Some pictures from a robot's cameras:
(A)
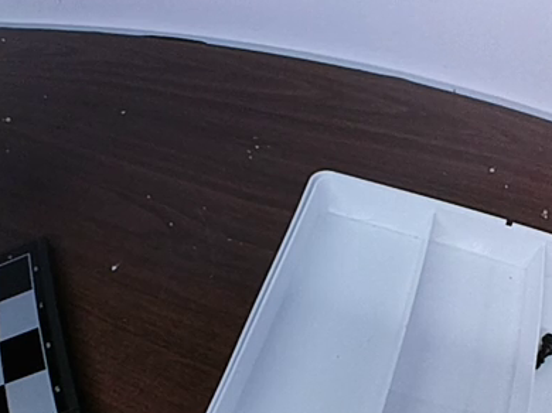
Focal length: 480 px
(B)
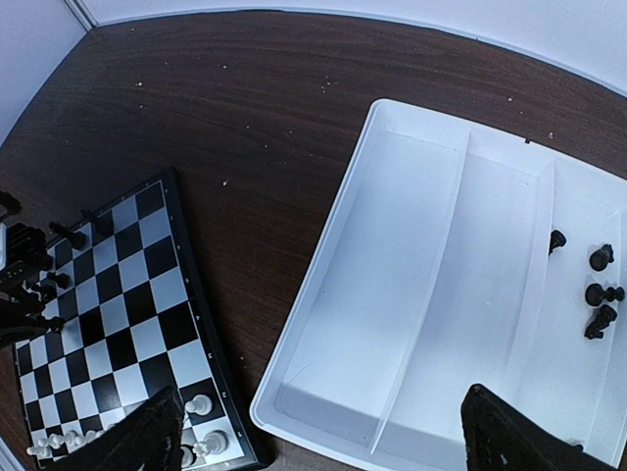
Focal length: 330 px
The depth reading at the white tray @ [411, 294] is 0.240 meters.
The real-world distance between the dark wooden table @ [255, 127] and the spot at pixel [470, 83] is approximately 0.239 meters.
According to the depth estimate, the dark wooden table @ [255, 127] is 0.326 meters from the camera.
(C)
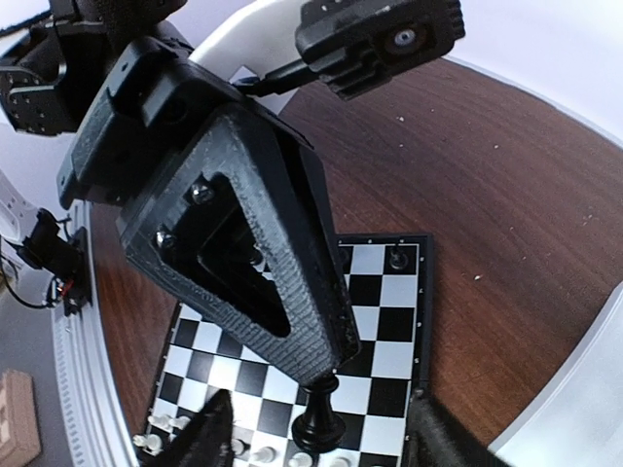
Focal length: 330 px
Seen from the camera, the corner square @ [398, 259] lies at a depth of 0.304 meters.
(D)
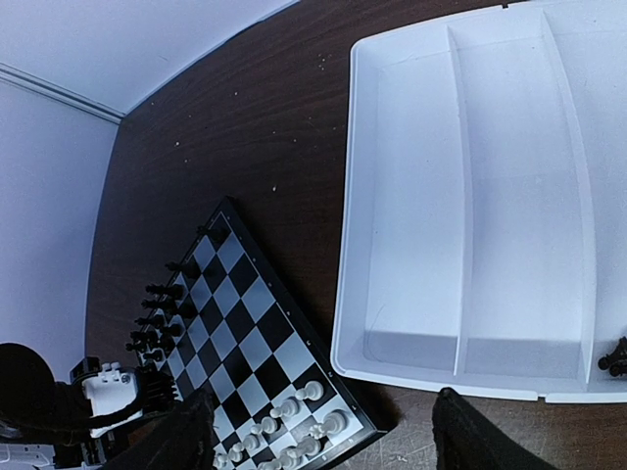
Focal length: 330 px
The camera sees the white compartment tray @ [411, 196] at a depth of 0.244 meters.
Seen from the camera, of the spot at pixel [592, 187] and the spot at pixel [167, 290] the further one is the spot at pixel [167, 290].
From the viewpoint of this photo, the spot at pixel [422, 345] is 0.216 meters away.
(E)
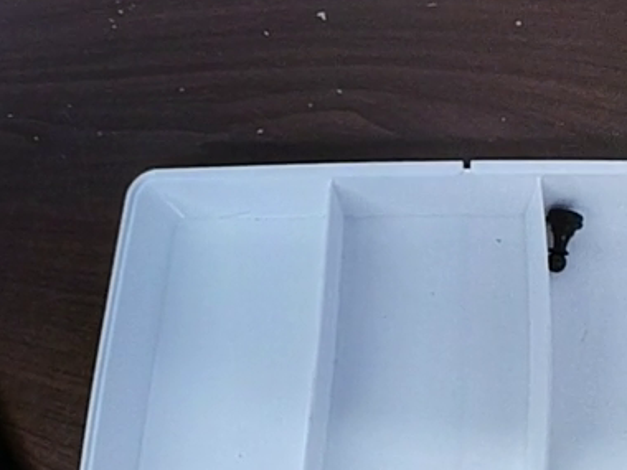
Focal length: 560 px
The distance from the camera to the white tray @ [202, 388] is 0.225 meters.
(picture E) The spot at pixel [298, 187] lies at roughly 0.220 meters from the camera.
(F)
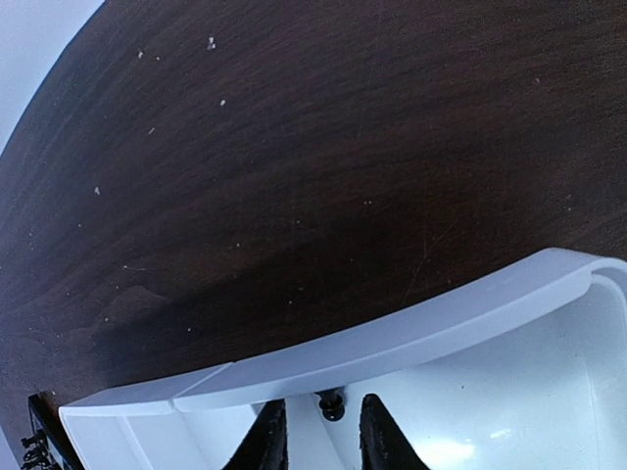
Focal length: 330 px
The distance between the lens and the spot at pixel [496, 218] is 0.095 meters.
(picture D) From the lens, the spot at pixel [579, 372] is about 0.148 meters away.
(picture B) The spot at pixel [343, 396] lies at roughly 0.220 meters from the camera.
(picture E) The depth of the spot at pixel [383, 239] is 0.231 meters.
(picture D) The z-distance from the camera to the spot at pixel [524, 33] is 0.199 meters.
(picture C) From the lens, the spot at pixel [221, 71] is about 0.104 meters away.
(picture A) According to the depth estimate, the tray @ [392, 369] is 0.269 meters from the camera.
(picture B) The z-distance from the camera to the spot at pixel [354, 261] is 0.257 meters.
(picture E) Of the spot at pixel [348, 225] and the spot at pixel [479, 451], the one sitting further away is the spot at pixel [348, 225].
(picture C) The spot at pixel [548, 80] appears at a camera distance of 0.366 meters.
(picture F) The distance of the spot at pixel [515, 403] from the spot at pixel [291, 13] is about 0.174 meters.
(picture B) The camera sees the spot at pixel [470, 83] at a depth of 0.314 meters.
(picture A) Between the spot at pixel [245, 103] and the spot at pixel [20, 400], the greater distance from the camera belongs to the spot at pixel [245, 103].
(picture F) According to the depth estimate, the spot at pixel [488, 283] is 0.084 meters from the camera.
